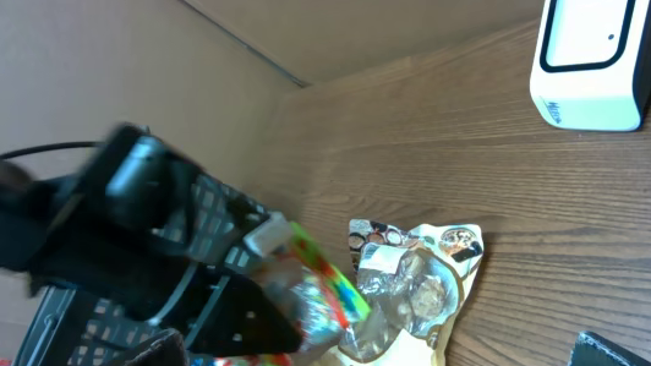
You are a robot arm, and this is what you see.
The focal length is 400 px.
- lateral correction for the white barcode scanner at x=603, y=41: right
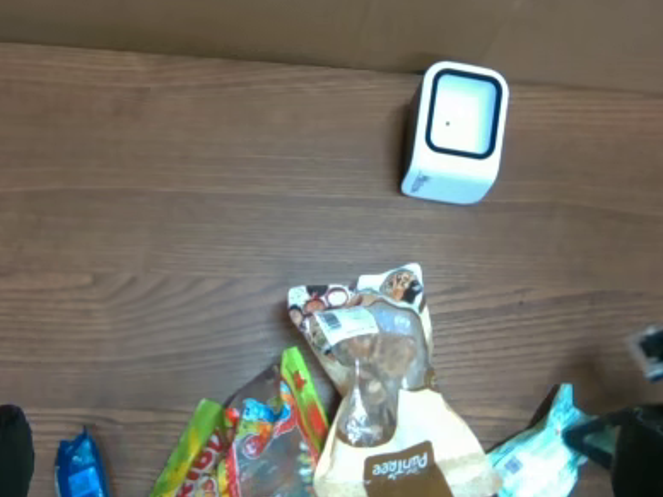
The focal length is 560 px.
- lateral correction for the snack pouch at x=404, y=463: right
